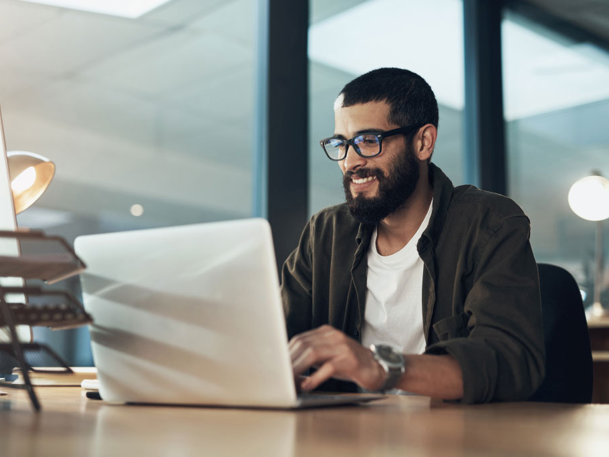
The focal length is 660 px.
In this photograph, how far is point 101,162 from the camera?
7.22 feet

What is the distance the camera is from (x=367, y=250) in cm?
161

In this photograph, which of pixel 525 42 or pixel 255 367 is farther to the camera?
pixel 525 42

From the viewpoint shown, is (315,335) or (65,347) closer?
(315,335)

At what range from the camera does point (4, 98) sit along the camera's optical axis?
2.05 m

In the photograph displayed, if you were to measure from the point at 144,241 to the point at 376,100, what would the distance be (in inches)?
35.5

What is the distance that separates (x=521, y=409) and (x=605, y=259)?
328cm

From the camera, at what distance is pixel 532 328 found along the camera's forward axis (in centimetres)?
113

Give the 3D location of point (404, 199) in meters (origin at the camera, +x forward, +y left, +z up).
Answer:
(1.60, -0.24, 0.07)

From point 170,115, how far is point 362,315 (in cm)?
126

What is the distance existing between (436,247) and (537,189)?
2.75 m

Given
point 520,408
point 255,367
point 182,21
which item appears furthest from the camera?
point 182,21

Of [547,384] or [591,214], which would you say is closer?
[547,384]

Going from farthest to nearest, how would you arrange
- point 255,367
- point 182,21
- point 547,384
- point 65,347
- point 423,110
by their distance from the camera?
point 182,21
point 65,347
point 423,110
point 547,384
point 255,367

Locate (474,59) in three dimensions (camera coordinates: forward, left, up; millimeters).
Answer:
(3779, -968, 961)

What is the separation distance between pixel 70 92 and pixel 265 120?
0.75 metres

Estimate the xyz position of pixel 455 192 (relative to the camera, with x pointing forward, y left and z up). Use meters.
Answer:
(1.51, -0.34, 0.08)

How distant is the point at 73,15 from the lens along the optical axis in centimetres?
222

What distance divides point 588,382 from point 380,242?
1.85 ft

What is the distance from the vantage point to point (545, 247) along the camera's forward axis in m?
3.88

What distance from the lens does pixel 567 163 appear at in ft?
12.8

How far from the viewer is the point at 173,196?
237cm

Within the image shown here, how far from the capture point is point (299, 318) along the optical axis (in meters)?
1.62
